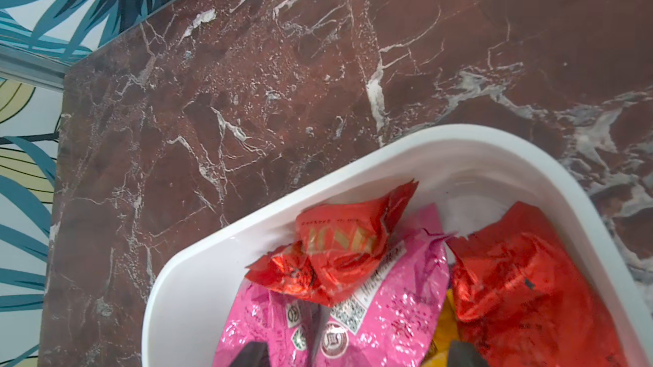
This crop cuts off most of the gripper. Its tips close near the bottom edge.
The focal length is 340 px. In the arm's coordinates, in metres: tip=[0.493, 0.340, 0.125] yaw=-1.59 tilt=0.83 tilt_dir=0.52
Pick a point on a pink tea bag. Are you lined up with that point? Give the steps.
Pink tea bag: at (378, 331)
Where the gripper would land if lowered vertically: (420, 322)
Offset right in the image ~ -0.021 m
Offset up in the image ~ -0.006 m
Image right, in the arm's axes = (cos(yaw), sin(yaw)) = (cos(-1.59), sin(-1.59)) = (-0.019, -1.000)
Image up, in the arm's axes = (-sin(yaw), cos(yaw)) = (1.000, -0.019)
Move = offset right * image right + offset up * image up = -0.021 * (-0.019, -1.000) + (-0.006) * (1.000, -0.019) = (-0.006, 0.021) m
New position = tip + move = (0.493, 0.340) + (-0.006, 0.021) = (0.487, 0.361) m
Length of the move = sqrt((-0.006)**2 + 0.021**2) = 0.022 m
Lined up (within 0.02 m)? 0.022 >= 0.02, so no
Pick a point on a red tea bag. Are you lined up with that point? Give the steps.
Red tea bag: at (531, 313)
Where the gripper would land if lowered vertically: (420, 322)
Offset right in the image ~ 0.042 m
Offset up in the image ~ 0.006 m
Image right, in the arm's axes = (cos(yaw), sin(yaw)) = (cos(-1.59), sin(-1.59)) = (-0.019, -1.000)
Image up, in the arm's axes = (-sin(yaw), cos(yaw)) = (1.000, -0.019)
Move = offset right * image right + offset up * image up = 0.042 * (-0.019, -1.000) + 0.006 * (1.000, -0.019) = (0.005, -0.042) m
New position = tip + move = (0.493, 0.340) + (0.005, -0.042) = (0.498, 0.298) m
Length of the move = sqrt(0.005**2 + (-0.042)**2) = 0.042 m
Lined up (within 0.02 m)? 0.042 >= 0.02, so no
